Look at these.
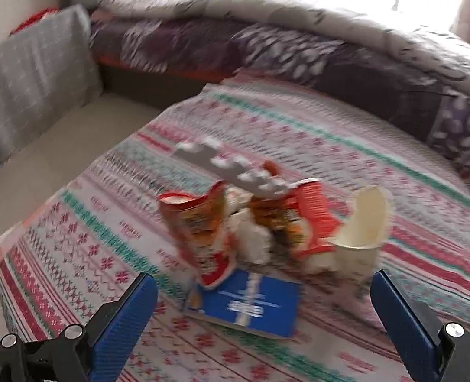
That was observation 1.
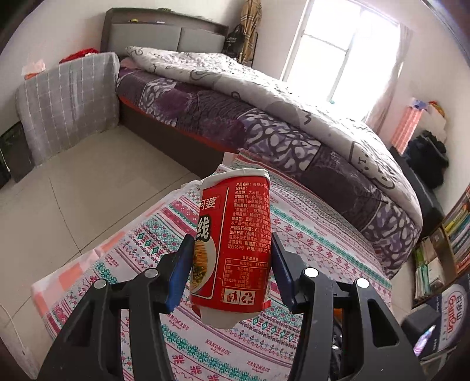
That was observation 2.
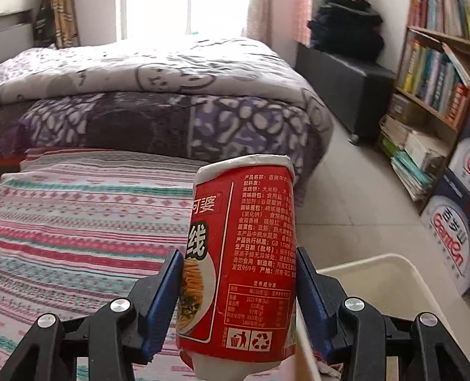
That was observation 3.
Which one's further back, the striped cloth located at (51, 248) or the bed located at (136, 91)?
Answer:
Of the striped cloth located at (51, 248) and the bed located at (136, 91), the camera is farther from the bed.
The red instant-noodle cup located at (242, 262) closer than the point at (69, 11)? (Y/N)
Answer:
Y
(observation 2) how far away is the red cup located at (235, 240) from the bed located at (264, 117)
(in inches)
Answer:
The real-world distance between the bed located at (264, 117) and the red cup located at (235, 240) is approximately 22.5 inches.
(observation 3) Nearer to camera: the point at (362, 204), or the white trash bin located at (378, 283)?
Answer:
Of the two, the point at (362, 204) and the white trash bin located at (378, 283), the one nearest the camera is the white trash bin located at (378, 283).
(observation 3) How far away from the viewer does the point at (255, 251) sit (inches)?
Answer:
The z-distance from the camera to the point at (255, 251) is 3.9 inches.
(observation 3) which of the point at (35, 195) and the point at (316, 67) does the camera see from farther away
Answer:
Between the point at (316, 67) and the point at (35, 195), the one that lies farther from the camera is the point at (316, 67).
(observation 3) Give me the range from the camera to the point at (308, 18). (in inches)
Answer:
Seen from the camera, the point at (308, 18) lies at a depth of 64.7 inches.
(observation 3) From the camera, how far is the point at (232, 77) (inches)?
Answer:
The z-distance from the camera to the point at (232, 77) is 23.9 inches.
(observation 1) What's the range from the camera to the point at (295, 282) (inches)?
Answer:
The range from the camera to the point at (295, 282) is 9.8 inches.
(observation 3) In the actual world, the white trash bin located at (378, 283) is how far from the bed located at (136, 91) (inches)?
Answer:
The bed located at (136, 91) lies at a distance from the white trash bin located at (378, 283) of about 27.0 inches.
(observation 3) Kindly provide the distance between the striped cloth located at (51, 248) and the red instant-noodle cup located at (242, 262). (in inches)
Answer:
From the striped cloth located at (51, 248) to the red instant-noodle cup located at (242, 262) it is 14.8 inches.
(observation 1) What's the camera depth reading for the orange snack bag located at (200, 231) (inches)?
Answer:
The orange snack bag located at (200, 231) appears at a camera distance of 8.0 inches.
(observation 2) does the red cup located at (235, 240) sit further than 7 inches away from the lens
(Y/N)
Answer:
N
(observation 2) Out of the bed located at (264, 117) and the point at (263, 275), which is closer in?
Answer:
Depth-wise, of the bed located at (264, 117) and the point at (263, 275), the nearer is the point at (263, 275).
